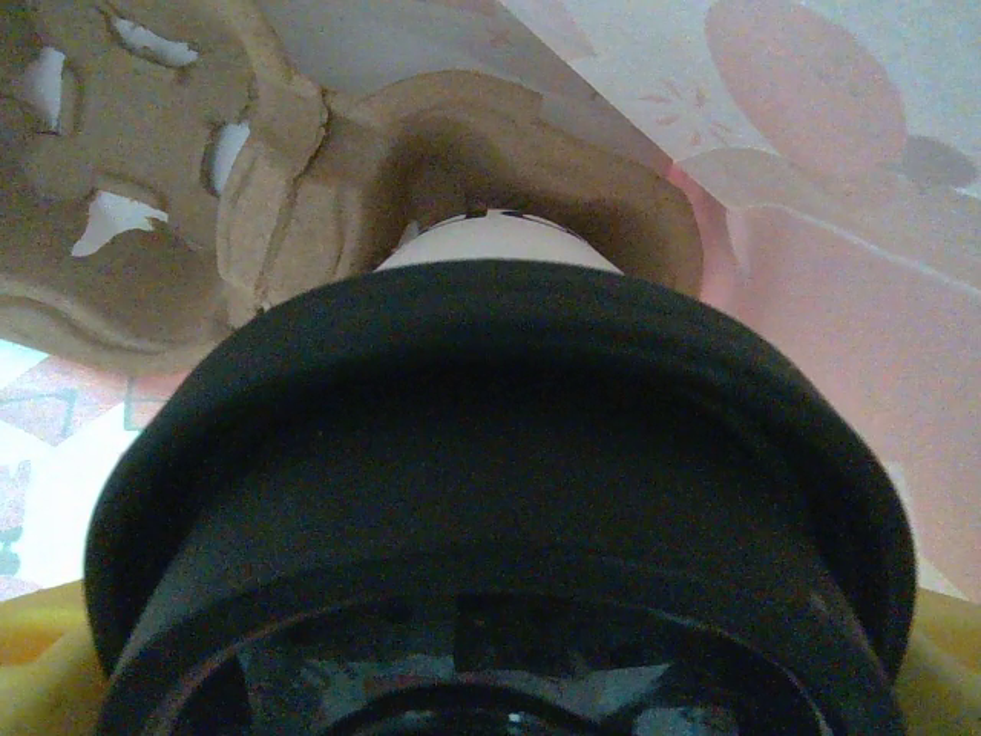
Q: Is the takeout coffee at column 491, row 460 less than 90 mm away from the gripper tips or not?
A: yes
